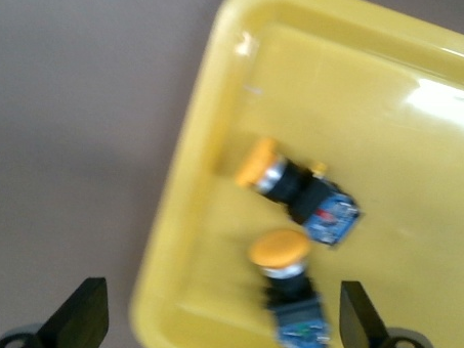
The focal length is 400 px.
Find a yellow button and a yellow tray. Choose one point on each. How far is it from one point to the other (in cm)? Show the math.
Yellow button: pixel (279, 250), depth ≈ 26.5 cm
Yellow tray: pixel (446, 128), depth ≈ 27.0 cm
Offset in the image plane ≈ 14.1 cm
Depth offset = 27.0 − 26.5 = 0.5 cm
Straight-line distance = √(offset in the image plane² + depth offset²) = √(14.1² + 0.5²) = 14.1 cm
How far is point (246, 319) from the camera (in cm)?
29.7
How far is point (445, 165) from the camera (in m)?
0.27
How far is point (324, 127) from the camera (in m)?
0.27
